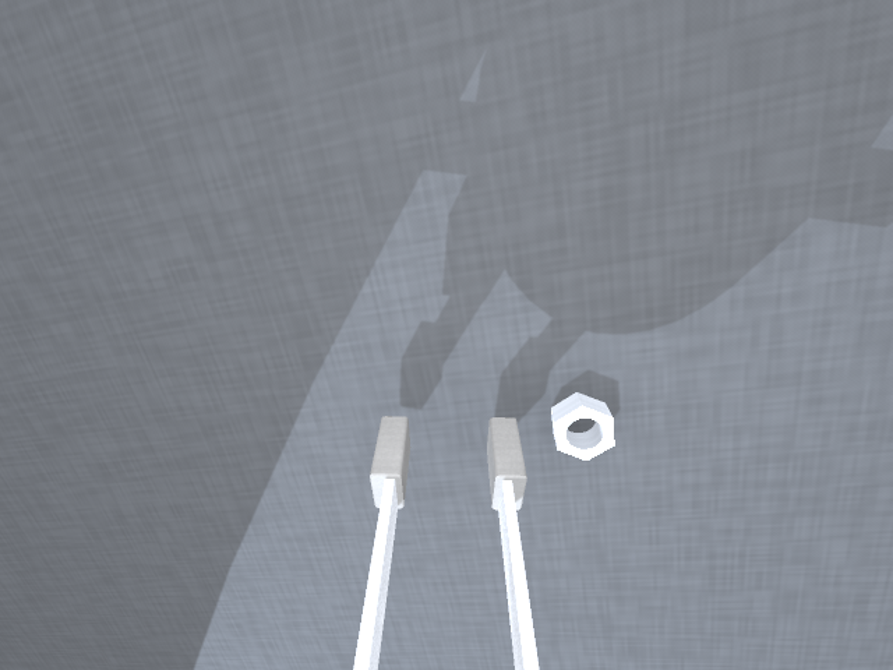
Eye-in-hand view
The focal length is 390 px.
the nut side-to-side offset from the fingertips = Right 5.0 cm.
point (656,225) side relative to gripper (left/right) = Right.
point (214,207) left/right of gripper = Left.
